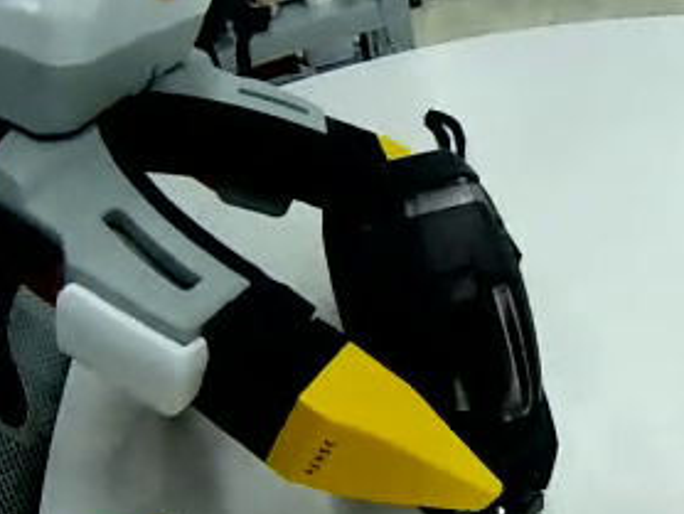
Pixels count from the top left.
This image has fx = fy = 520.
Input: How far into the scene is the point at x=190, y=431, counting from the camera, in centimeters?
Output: ~19.6 centimeters
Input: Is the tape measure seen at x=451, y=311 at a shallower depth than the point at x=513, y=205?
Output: yes
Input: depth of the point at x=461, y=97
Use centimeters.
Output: ~37.1 centimeters
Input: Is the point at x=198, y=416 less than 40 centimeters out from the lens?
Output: yes
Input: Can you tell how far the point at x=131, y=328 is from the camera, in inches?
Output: ~3.4 inches
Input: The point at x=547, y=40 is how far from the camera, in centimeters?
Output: ~43.8 centimeters
